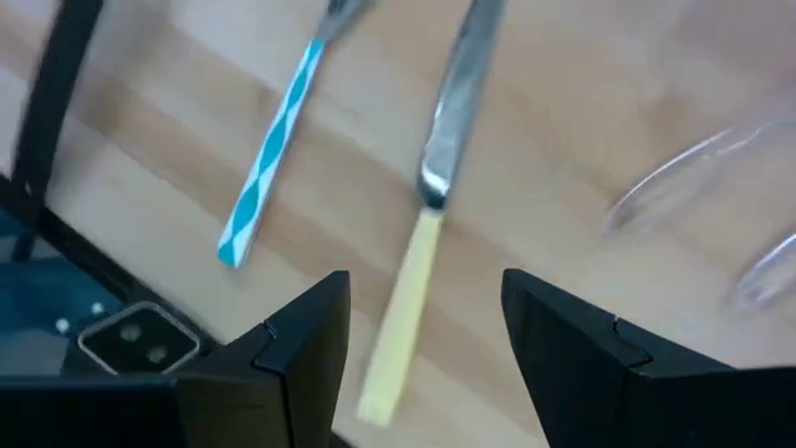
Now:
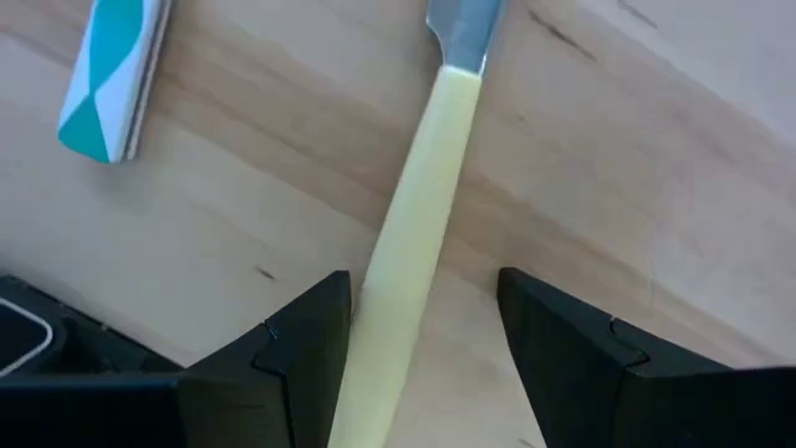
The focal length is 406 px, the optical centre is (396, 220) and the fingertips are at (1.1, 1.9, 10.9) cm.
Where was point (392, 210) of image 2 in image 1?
[392, 301]
